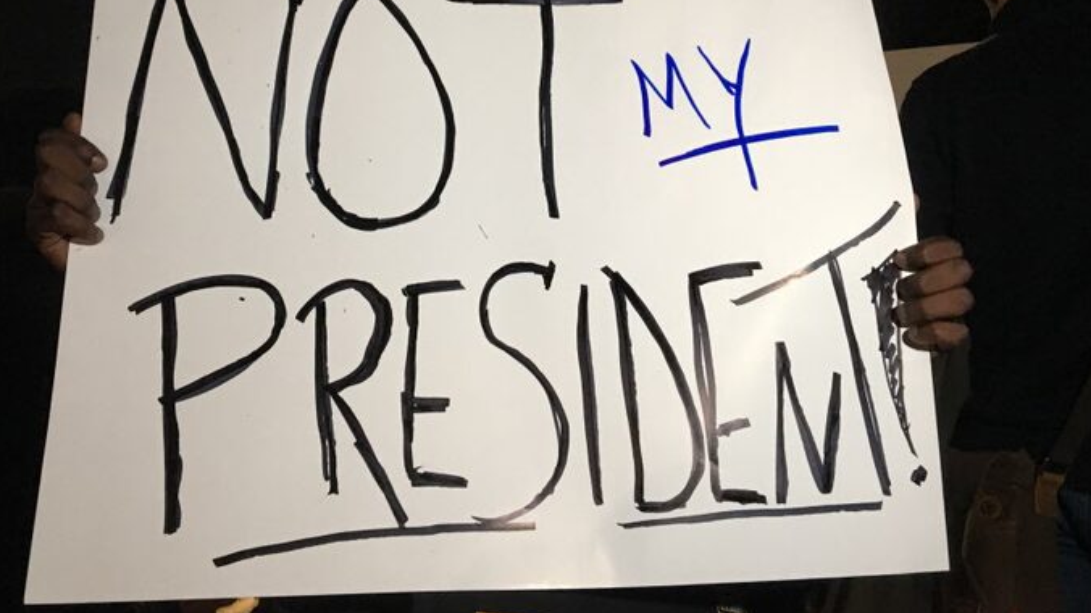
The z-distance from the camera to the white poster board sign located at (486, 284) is 93.4 centimeters.
